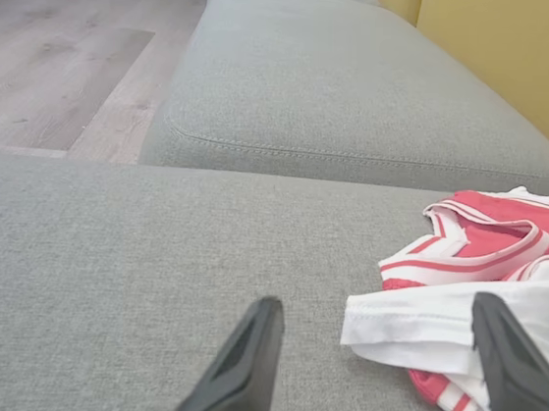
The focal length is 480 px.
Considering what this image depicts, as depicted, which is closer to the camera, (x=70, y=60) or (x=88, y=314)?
(x=88, y=314)

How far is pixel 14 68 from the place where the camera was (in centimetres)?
166.5

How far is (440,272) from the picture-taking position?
22.4 centimetres

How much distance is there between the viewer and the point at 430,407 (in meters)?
0.188

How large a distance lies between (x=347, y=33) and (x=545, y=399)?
3.069 feet

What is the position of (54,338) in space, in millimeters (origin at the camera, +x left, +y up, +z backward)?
(92, -57, -219)

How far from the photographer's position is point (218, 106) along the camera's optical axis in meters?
0.581

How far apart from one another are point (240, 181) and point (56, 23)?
2.092 metres

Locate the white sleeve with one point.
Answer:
[531, 326]

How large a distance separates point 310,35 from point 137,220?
0.648 metres

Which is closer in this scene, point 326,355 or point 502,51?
point 326,355

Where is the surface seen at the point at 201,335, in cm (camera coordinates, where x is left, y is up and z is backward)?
(3.2, -5.9, -22.2)

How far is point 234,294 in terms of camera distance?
248mm

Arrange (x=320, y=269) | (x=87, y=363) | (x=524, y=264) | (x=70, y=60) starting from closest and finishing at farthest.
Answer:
(x=87, y=363) < (x=524, y=264) < (x=320, y=269) < (x=70, y=60)

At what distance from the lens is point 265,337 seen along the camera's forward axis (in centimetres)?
9.2

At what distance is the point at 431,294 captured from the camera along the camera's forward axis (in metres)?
0.201

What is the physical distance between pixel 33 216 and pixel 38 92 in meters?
1.336

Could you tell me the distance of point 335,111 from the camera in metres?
0.591
